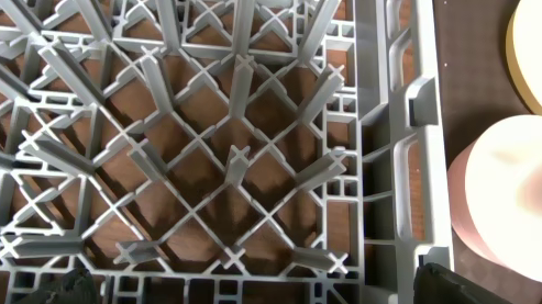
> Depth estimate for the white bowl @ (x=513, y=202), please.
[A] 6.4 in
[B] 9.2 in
[B]
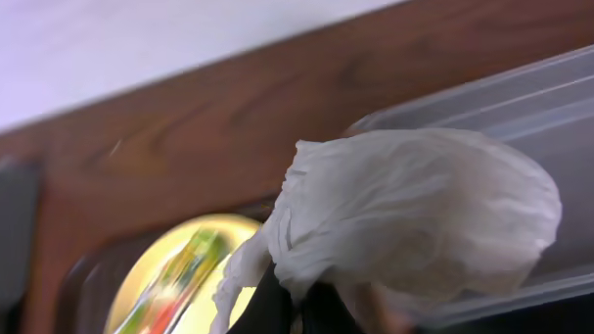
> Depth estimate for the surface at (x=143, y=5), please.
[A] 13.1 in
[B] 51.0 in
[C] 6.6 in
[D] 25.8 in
[A]
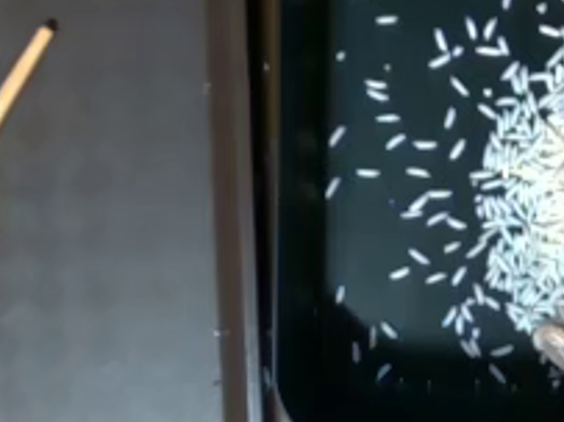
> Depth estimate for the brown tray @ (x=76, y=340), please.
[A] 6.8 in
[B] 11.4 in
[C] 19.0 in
[B]
